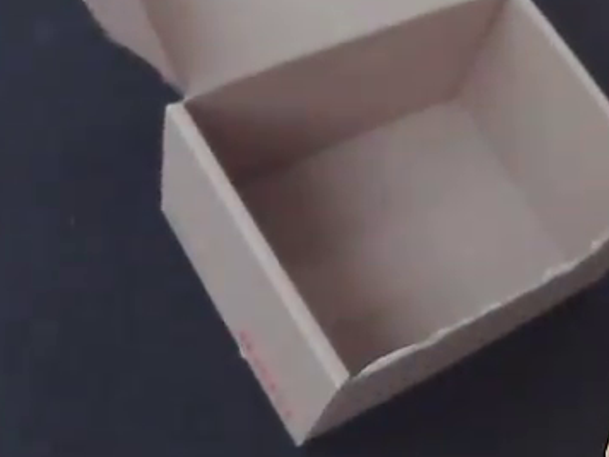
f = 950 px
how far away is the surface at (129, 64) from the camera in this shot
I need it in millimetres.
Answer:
473 millimetres
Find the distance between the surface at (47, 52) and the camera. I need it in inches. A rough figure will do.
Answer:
18 inches
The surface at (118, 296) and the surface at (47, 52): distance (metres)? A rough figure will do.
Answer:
0.14 metres
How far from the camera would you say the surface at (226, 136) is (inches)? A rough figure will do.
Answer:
16 inches
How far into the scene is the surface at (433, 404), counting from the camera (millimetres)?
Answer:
414 millimetres
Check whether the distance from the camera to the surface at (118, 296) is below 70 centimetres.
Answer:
Yep
